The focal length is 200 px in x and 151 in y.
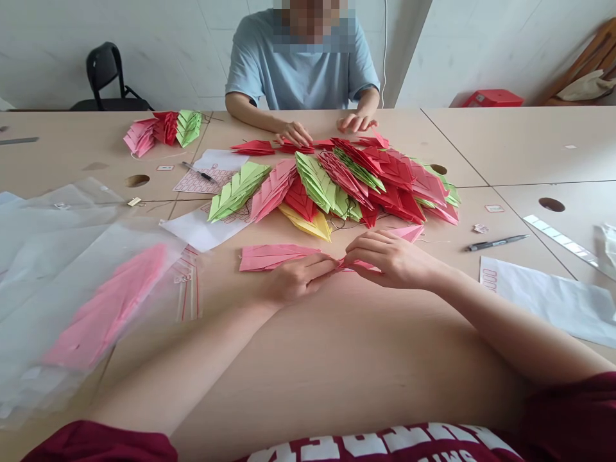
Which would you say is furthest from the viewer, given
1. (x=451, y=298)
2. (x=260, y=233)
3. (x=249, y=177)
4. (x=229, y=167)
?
(x=229, y=167)

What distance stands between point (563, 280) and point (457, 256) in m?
0.185

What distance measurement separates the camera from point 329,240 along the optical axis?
354 millimetres

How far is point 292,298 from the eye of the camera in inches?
10.59

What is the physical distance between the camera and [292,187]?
414mm

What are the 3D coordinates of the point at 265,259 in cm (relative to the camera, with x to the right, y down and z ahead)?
(-6.9, 6.3, 34.6)

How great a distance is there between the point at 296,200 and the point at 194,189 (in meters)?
0.244

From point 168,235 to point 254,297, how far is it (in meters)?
0.228

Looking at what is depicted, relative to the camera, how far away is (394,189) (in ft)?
1.176

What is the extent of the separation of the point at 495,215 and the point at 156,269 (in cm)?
65.1

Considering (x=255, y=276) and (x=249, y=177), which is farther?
(x=249, y=177)

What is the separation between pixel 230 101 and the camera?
2.029 feet

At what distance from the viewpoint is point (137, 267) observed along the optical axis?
0.343 meters

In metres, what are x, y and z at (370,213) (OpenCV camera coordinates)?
(0.124, -0.046, 0.390)

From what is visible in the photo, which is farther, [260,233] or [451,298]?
[260,233]

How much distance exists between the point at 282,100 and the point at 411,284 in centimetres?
85.6

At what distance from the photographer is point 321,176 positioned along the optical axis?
0.403 meters

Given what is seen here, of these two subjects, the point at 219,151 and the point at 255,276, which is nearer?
the point at 255,276

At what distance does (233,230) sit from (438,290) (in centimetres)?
35.2

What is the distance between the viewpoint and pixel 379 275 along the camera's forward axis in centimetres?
25.7

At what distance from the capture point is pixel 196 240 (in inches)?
14.89

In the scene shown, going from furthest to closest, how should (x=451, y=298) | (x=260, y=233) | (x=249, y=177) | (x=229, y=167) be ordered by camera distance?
(x=229, y=167)
(x=249, y=177)
(x=260, y=233)
(x=451, y=298)

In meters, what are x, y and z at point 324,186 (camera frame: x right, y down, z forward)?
(0.032, -0.109, 0.376)
